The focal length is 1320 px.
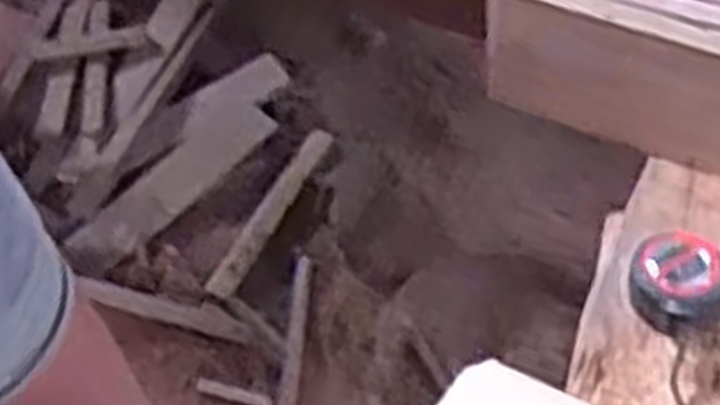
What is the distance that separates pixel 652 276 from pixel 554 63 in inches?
8.36

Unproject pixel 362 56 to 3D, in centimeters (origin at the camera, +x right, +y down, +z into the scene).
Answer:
(0.4, -23.3, 210.6)

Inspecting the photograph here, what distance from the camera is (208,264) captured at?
79.47 inches

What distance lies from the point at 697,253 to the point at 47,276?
1.773ft

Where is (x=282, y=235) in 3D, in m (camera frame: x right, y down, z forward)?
(-0.116, 0.050, 1.988)

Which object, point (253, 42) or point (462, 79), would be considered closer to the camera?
point (462, 79)

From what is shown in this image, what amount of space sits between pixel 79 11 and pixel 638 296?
1.676 m

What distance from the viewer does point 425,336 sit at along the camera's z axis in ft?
6.004

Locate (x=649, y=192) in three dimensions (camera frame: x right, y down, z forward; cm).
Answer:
(21.5, -0.7, 96.9)

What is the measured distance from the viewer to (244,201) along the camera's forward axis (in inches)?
83.33

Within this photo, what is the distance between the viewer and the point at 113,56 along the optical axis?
2300 mm

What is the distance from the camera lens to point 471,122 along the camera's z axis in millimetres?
1966

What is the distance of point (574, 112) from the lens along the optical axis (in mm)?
1021

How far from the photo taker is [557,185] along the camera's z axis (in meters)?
1.880

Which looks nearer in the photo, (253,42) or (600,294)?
(600,294)

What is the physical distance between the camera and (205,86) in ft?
7.296

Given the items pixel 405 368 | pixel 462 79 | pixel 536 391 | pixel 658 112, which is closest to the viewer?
pixel 536 391

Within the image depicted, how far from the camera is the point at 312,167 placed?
2.073m

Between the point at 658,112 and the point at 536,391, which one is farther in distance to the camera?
the point at 658,112

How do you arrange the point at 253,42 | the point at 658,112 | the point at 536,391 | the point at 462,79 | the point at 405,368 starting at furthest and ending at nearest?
the point at 253,42, the point at 462,79, the point at 405,368, the point at 658,112, the point at 536,391

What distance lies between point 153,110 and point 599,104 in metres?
1.360

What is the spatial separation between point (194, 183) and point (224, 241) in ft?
0.537

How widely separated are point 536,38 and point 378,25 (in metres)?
1.119
